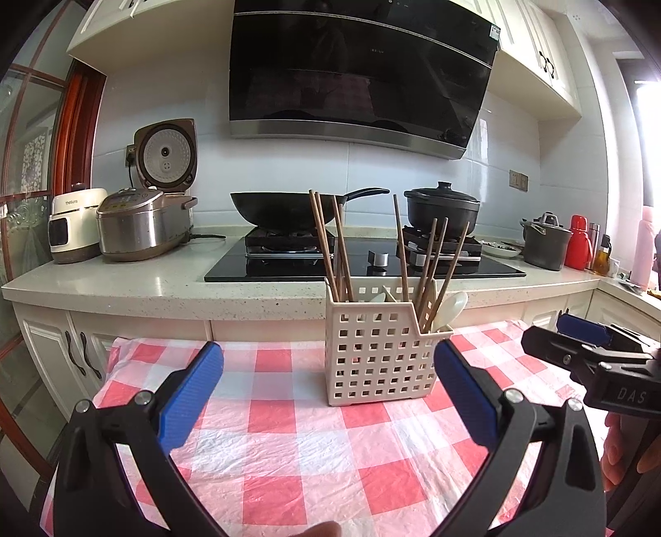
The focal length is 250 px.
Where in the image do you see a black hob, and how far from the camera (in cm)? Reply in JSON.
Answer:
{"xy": [364, 264], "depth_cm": 57.5}

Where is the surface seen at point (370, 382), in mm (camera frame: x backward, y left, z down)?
(-283, -49, 132)

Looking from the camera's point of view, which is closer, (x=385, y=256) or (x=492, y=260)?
(x=385, y=256)

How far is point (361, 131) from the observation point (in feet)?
2.602

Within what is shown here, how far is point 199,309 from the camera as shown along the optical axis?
0.366 metres

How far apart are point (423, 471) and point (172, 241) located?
2.484 ft

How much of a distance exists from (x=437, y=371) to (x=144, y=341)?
0.481 meters

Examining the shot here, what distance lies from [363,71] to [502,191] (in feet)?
3.075

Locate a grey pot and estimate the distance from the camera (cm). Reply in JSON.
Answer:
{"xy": [545, 240], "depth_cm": 65.4}

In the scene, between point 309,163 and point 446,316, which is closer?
point 446,316

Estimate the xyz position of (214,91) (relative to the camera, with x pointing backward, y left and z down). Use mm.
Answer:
(-729, 445, -700)

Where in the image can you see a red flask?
(578, 242)

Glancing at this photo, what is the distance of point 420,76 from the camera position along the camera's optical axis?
2.086ft

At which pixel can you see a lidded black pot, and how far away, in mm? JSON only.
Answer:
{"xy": [442, 207], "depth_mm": 632}

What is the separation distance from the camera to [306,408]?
0.937ft

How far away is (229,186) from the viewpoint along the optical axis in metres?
0.870

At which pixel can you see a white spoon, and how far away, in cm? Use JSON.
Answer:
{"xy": [452, 306], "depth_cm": 28.8}

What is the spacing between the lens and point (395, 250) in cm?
73.3

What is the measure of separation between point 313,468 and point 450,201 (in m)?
0.665

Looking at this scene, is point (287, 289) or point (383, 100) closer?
point (287, 289)

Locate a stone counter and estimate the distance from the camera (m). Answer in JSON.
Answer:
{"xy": [124, 285], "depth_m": 0.383}

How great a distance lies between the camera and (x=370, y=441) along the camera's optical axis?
0.776ft

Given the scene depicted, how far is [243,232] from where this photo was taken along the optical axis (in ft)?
2.988
